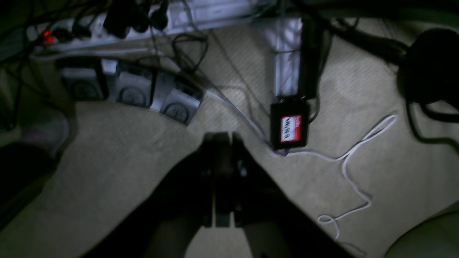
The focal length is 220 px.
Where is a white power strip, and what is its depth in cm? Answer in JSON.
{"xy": [172, 18], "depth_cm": 46.8}
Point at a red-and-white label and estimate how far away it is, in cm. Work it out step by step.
Position in the image: (289, 126)
Opposite edges: (290, 142), (291, 116)
Size in the image = √((291 - 290)² + (142 - 116)²) = 26 px
Actual size ≈ 7.5 cm
Depth = focal length · actual size / size in the image = 220 · 7.5 / 26 = 63.5 cm
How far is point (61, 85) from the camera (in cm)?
59.8
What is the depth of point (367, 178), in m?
0.859
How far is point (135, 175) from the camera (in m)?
0.814
